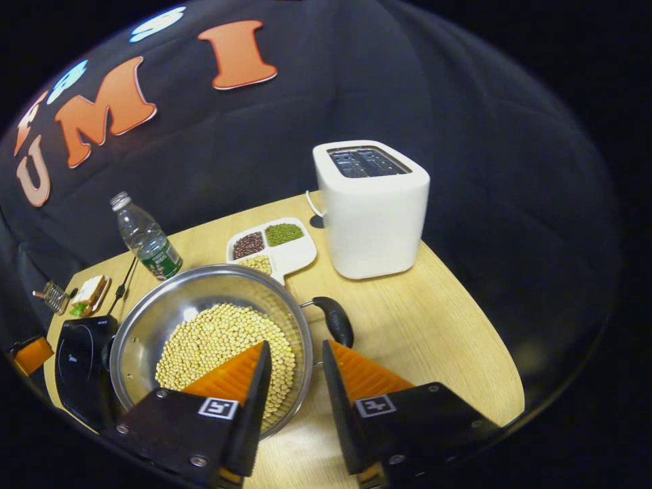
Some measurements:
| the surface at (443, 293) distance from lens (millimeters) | 260 |
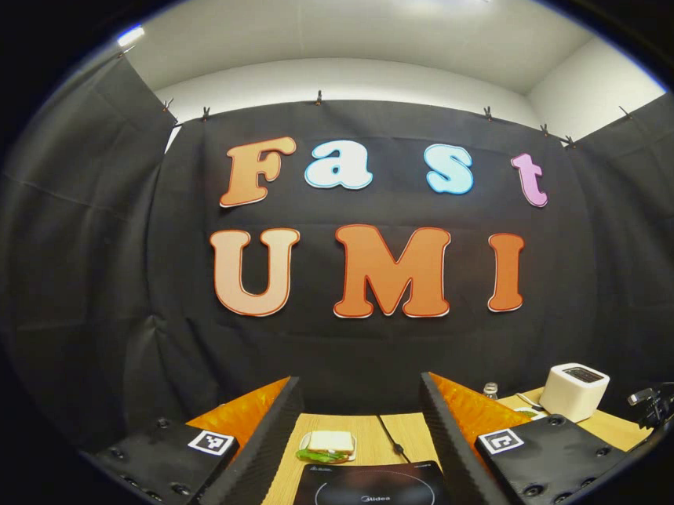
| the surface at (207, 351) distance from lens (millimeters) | 716 |
